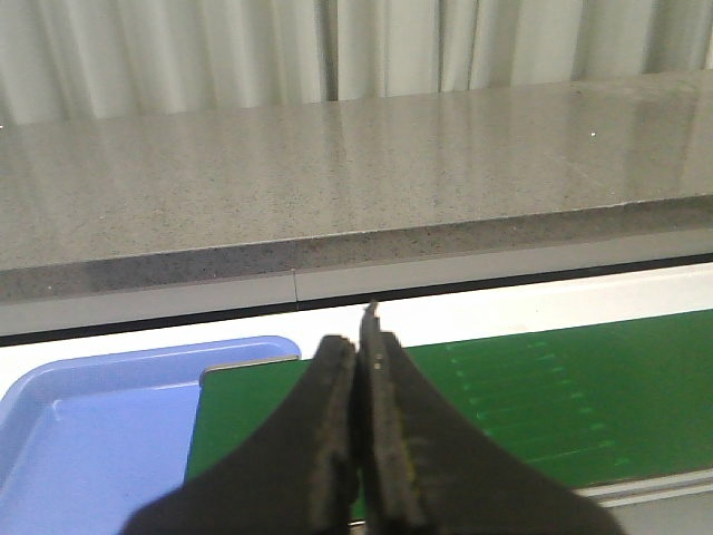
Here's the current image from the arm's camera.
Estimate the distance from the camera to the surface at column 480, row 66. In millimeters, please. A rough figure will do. approximately 1215 mm
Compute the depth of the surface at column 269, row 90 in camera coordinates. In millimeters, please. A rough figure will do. approximately 1215 mm
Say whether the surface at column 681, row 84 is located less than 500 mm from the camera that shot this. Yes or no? no
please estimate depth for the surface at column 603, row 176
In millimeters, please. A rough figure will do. approximately 693 mm
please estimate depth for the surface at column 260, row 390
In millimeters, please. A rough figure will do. approximately 422 mm
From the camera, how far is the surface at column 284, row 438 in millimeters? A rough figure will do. approximately 77 mm
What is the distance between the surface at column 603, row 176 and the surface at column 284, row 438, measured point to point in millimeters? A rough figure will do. approximately 703 mm
